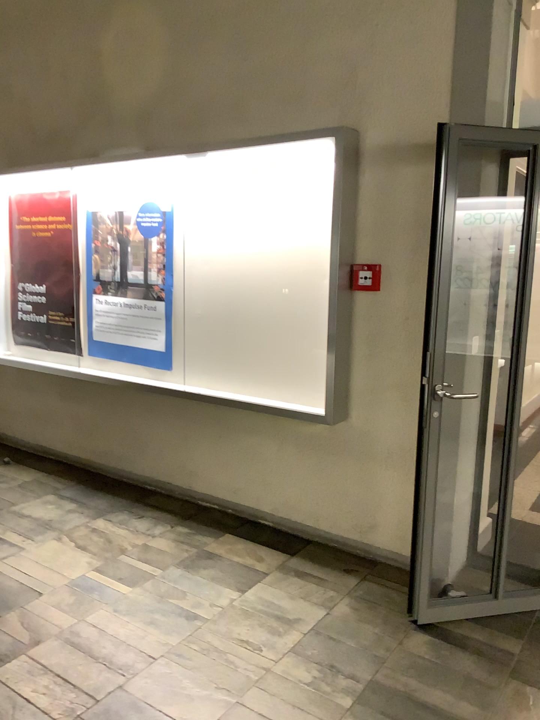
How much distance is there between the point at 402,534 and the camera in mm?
3131

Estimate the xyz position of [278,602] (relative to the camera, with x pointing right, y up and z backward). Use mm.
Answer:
(45, -1162, -2775)

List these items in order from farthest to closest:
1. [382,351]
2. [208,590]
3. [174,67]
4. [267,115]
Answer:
[174,67]
[267,115]
[382,351]
[208,590]

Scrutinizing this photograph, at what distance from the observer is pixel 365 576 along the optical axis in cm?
301

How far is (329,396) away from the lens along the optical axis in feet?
10.5

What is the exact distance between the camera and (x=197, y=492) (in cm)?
388

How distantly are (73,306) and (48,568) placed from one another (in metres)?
1.95

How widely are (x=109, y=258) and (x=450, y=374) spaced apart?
2437 millimetres

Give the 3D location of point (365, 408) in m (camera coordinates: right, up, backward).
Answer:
(0.51, -0.29, -3.15)

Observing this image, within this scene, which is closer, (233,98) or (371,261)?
(371,261)

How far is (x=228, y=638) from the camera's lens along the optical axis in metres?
2.51

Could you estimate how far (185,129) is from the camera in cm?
363

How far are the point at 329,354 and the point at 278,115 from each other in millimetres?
1335

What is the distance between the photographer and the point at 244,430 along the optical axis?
143 inches

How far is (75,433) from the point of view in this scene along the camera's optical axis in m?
4.54

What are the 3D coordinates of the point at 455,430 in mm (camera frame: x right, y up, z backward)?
(914, -383, -2920)

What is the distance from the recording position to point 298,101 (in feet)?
10.4

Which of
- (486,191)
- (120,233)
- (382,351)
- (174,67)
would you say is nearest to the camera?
(486,191)

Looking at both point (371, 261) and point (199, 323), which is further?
point (199, 323)

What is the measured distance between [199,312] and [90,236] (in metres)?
1.10

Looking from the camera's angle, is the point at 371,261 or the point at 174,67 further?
the point at 174,67

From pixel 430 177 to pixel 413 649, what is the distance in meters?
2.06

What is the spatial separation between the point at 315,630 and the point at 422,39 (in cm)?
271
